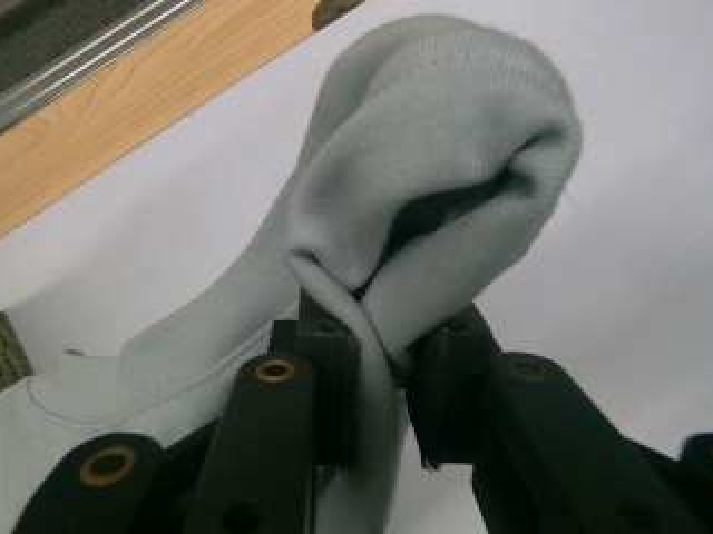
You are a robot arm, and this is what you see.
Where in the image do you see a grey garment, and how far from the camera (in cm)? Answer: (x=428, y=167), 7.4 centimeters
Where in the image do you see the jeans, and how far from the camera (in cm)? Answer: no jeans in this image
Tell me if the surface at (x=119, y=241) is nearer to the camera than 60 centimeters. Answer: yes
